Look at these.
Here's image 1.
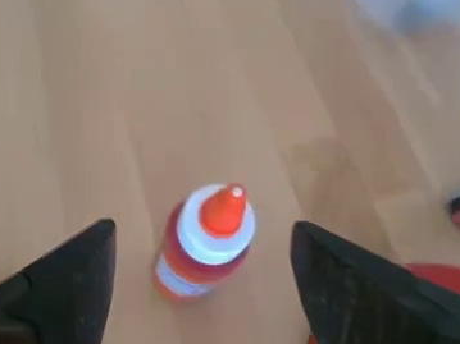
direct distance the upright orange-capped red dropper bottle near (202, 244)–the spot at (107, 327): 3.9 inches.
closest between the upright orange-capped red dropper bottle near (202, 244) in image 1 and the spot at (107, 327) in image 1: The upright orange-capped red dropper bottle near (202, 244) in image 1.
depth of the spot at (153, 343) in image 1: 8.4 inches.
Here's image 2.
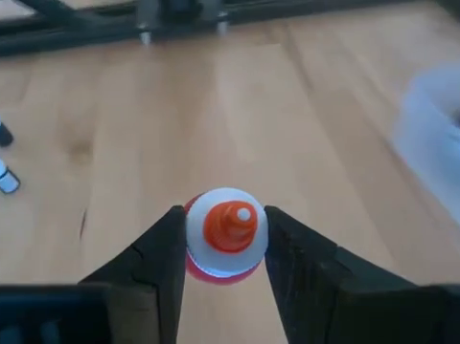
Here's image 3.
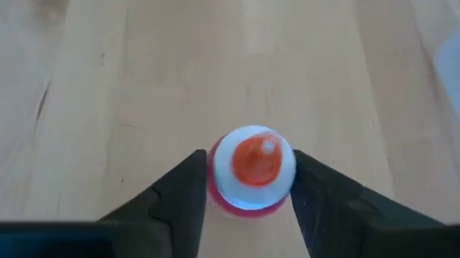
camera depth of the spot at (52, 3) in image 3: 8.3 inches.
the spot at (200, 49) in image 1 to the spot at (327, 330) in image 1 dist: 9.9 inches.
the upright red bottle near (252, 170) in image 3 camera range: 3.6 inches.
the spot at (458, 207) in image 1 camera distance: 11.3 inches.
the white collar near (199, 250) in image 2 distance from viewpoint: 3.8 inches.
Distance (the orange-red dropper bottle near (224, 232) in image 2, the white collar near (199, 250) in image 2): 0.4 inches.
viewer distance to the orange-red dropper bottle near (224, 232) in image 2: 3.7 inches.
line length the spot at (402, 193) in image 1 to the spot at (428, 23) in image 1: 6.2 inches.
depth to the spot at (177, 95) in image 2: 14.1 inches.
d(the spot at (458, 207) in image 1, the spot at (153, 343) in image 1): 8.2 inches.
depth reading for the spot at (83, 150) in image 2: 12.1 inches.
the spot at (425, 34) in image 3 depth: 8.7 inches.
